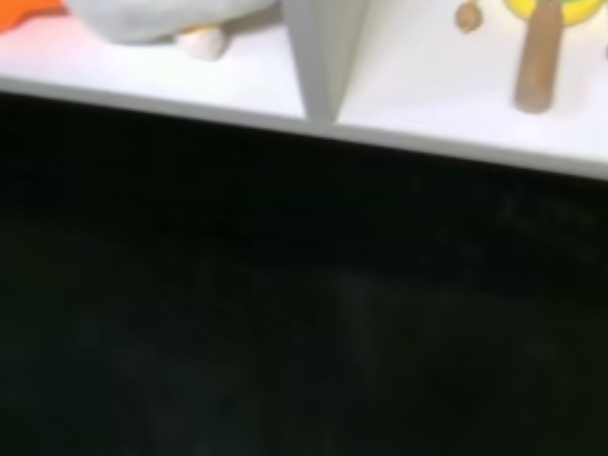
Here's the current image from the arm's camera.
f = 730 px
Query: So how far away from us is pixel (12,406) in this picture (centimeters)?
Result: Around 38.4 centimeters.
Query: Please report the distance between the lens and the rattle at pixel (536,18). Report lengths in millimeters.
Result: That's 328 millimeters.
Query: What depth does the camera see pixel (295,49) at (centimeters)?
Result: Estimated at 29.7 centimeters.
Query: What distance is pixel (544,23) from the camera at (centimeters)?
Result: Depth: 32.4 centimeters.
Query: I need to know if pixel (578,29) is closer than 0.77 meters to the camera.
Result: yes
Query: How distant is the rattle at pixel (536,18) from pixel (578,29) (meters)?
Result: It's about 0.026 meters.
